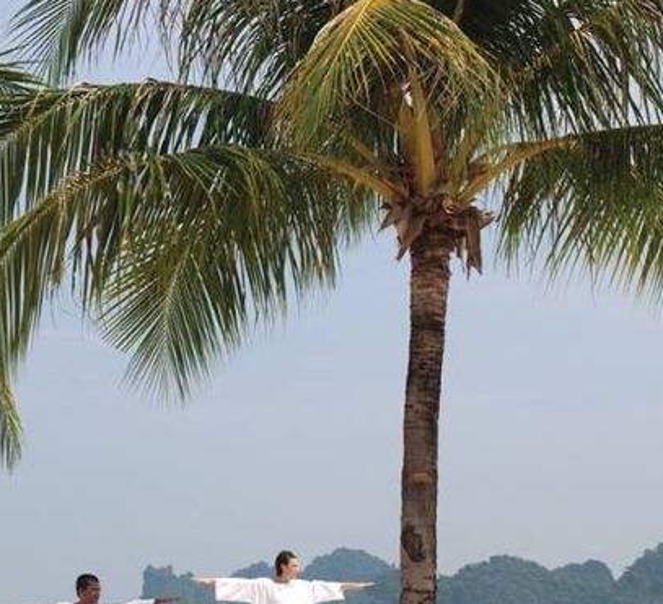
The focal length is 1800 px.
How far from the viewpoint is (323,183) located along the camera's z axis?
12.4 meters

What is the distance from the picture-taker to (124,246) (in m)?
12.1

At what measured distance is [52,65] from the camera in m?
12.6

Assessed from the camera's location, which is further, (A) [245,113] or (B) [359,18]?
(A) [245,113]

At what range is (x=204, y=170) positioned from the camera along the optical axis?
37.4 ft

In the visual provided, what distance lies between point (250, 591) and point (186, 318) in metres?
3.24

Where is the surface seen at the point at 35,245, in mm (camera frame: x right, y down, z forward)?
(-1945, -375, 11730)

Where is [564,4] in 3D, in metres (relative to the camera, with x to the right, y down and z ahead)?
(1.51, -1.94, 11.83)

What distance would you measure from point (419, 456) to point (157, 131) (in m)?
2.80

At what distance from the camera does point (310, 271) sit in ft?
41.6

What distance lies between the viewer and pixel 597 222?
1300 cm

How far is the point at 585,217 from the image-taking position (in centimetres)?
1285

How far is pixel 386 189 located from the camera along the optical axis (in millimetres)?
11743

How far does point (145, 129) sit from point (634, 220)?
3.54 metres

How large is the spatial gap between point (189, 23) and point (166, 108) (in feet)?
2.03

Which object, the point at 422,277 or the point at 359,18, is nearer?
the point at 359,18

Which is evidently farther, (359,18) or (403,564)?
(403,564)

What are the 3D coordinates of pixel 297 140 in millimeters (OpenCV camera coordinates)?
(-193, -907, 10124)

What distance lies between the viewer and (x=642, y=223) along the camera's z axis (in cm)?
1302

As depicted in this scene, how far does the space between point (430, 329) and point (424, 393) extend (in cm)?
42

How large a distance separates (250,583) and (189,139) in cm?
449
